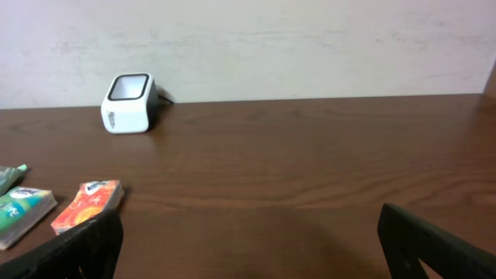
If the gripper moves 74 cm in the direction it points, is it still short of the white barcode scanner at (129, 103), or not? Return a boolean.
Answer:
false
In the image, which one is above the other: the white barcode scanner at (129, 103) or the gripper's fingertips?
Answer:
the white barcode scanner at (129, 103)
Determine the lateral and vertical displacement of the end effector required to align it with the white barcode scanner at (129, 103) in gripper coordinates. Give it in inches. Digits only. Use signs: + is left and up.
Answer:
(8.7, -2.6)
